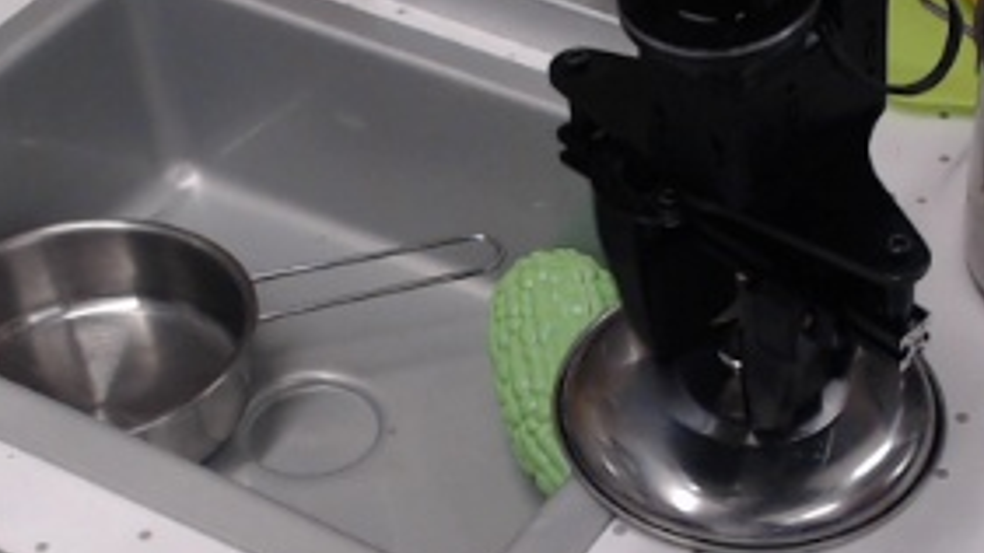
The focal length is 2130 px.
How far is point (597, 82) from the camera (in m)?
0.464
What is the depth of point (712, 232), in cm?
46.3
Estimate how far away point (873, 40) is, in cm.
43.8
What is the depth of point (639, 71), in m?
0.465
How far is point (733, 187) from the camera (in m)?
0.433
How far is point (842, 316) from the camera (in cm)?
44.6
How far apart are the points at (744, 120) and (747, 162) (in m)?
0.011
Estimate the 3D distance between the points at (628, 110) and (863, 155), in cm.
5.3
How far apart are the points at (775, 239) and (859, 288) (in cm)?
2.3
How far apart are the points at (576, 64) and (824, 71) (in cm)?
6.5
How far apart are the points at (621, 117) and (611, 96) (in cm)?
0.7
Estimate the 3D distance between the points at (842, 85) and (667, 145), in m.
0.038
